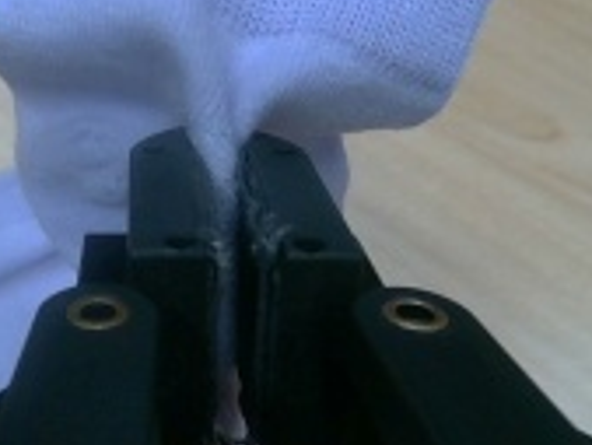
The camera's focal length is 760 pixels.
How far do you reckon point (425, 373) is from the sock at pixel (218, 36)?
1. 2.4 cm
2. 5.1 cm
2.

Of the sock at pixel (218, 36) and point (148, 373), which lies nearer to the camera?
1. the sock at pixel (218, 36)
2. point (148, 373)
2.

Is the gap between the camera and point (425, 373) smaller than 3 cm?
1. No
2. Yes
1.

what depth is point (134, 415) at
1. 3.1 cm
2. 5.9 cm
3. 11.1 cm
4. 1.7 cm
2.

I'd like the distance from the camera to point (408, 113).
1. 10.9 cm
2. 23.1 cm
1.

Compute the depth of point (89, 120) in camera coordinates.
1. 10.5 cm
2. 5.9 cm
1.

